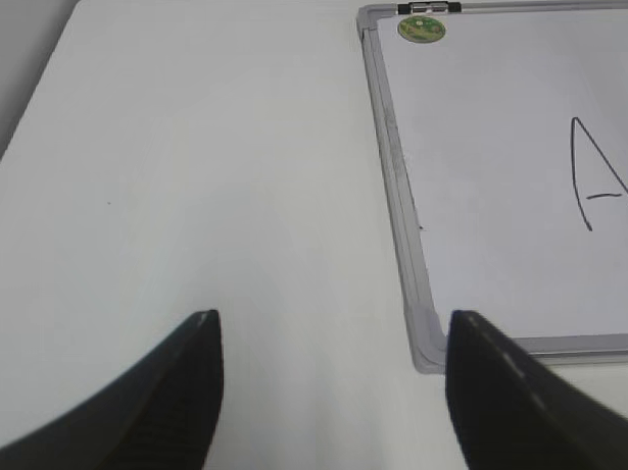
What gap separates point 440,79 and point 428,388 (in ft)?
1.095

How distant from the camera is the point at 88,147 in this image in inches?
19.14

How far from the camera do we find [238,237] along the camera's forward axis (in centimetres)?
41.9

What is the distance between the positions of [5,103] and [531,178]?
530 mm

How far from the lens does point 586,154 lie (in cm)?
46.0

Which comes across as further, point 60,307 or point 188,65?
point 188,65

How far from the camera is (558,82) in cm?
52.3

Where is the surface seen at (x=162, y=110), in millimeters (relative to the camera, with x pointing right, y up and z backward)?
(-156, 129, -516)

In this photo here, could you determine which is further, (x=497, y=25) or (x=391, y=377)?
(x=497, y=25)

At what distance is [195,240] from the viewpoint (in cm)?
41.9

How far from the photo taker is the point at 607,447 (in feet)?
0.219

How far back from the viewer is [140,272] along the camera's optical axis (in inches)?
15.77

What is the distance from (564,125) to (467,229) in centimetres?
16.8

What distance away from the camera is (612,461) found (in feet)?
0.208

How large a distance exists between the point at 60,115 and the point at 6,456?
52.1 cm

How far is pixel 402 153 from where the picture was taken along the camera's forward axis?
1.532 feet

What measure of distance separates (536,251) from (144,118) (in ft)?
1.270

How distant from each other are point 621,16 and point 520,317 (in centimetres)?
44.7

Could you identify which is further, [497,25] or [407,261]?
[497,25]

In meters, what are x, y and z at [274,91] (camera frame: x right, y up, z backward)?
(-0.043, 0.154, -0.531)

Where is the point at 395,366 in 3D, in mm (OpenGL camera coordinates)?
(56, -91, -352)
